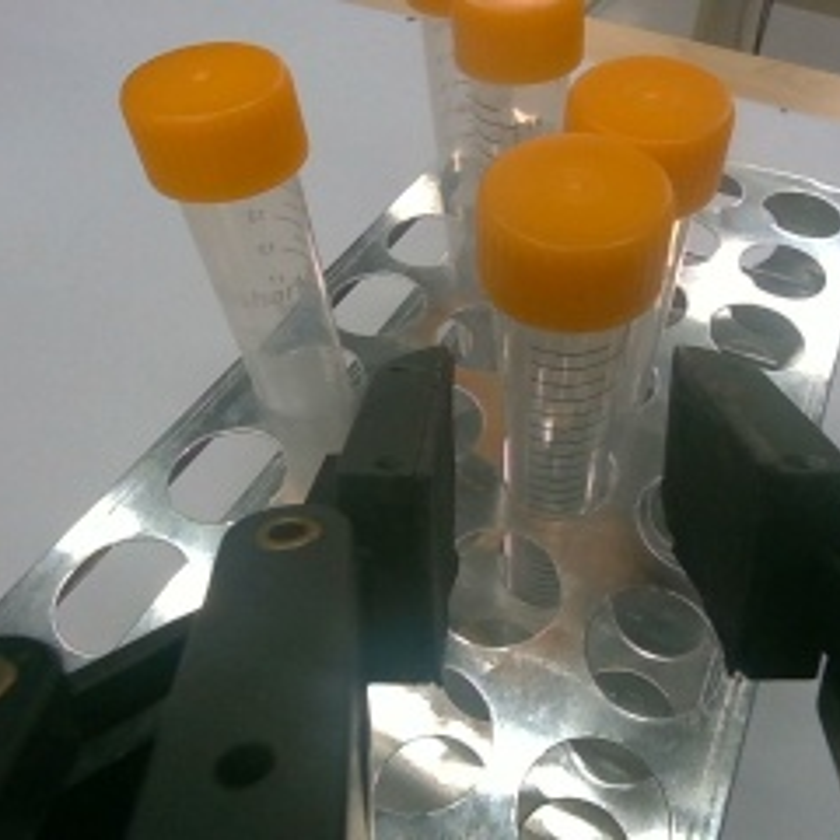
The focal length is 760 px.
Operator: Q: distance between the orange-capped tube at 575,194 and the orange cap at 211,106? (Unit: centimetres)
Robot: 4.4cm
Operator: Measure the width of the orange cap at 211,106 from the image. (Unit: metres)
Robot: 0.019m
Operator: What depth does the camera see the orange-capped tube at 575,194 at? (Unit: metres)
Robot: 0.077m
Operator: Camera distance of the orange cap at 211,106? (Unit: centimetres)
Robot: 8.7cm
